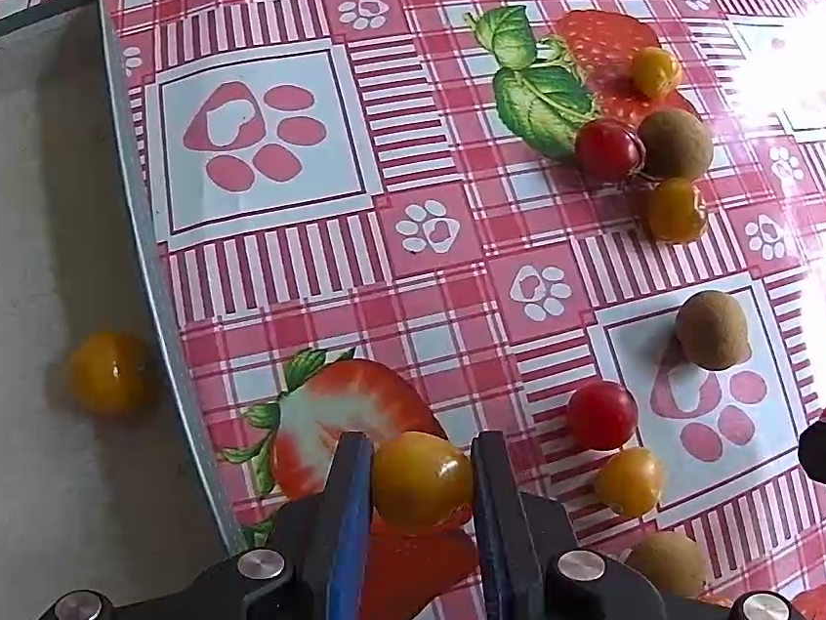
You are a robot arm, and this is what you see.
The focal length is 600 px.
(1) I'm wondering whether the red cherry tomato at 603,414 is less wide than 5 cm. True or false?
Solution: True
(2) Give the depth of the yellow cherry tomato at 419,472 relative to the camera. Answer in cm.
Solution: 11.2 cm
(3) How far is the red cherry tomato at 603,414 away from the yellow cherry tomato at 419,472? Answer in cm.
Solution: 7.0 cm
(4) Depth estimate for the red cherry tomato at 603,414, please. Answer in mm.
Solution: 160 mm
